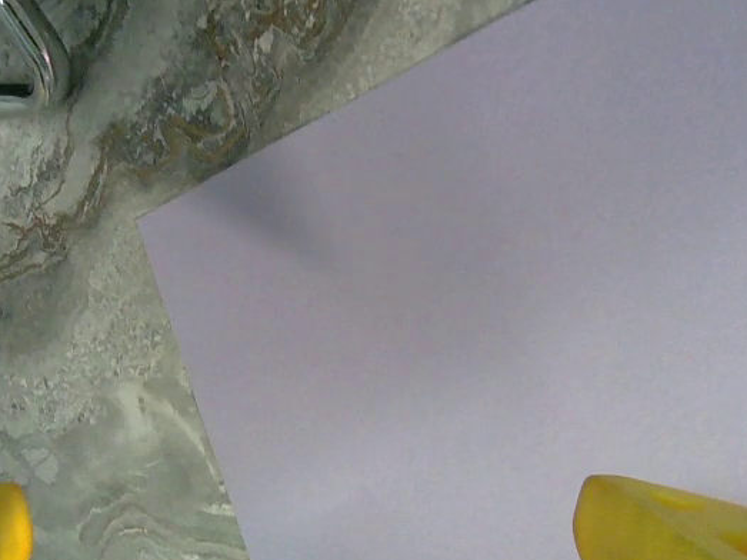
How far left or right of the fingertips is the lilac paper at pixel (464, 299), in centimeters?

right: 3.6 centimeters

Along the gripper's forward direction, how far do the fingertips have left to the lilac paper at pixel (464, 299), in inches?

around 1.6 inches

